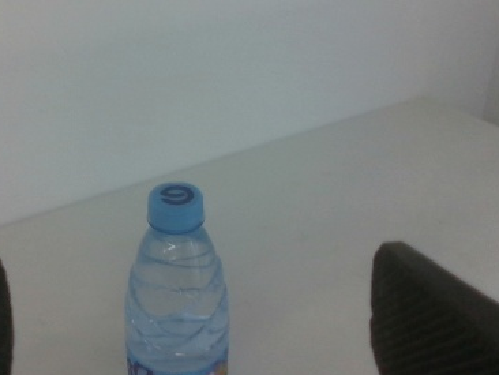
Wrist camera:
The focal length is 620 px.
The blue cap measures one inch across.
